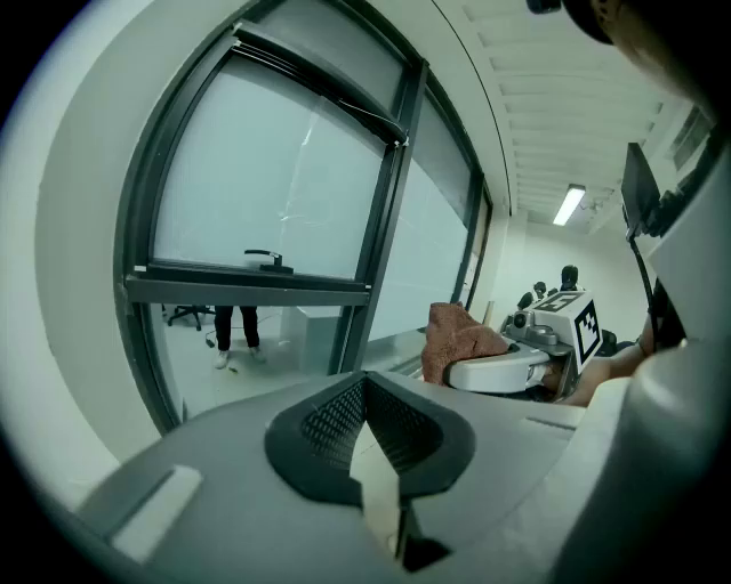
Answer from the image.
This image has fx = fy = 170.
Question: Which sits further from the lens, the cloth at column 456, row 337 or point column 374, row 266?
1) point column 374, row 266 2) the cloth at column 456, row 337
Answer: 1) point column 374, row 266

Question: Along the viewing direction, how far away is point column 330, row 230?
1) 143 cm 2) 17 cm 3) 35 cm 4) 71 cm
Answer: 4) 71 cm

Question: Work out whether point column 467, row 191 or point column 321, row 278 is the more distant one.
1) point column 467, row 191 2) point column 321, row 278
Answer: 1) point column 467, row 191

